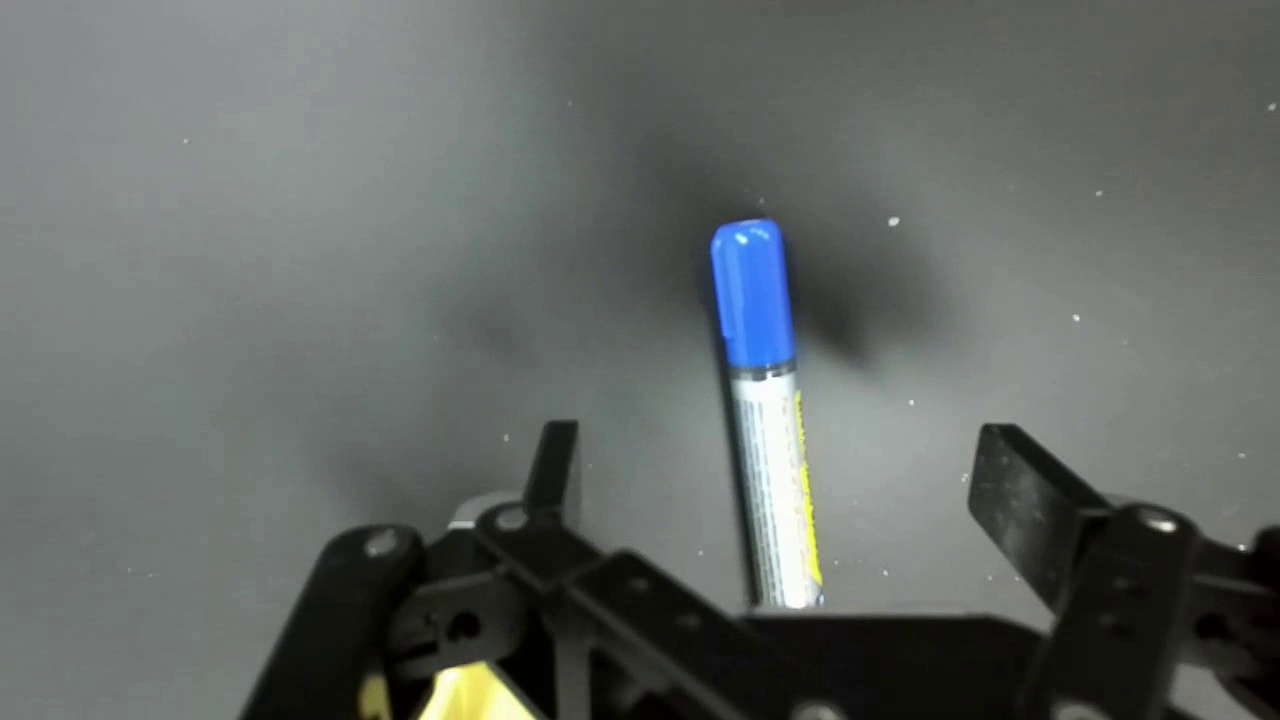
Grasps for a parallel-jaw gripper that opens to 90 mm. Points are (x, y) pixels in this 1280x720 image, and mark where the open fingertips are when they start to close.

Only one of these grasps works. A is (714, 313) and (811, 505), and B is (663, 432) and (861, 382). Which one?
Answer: B

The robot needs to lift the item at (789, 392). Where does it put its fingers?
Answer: [[694, 424], [834, 401]]

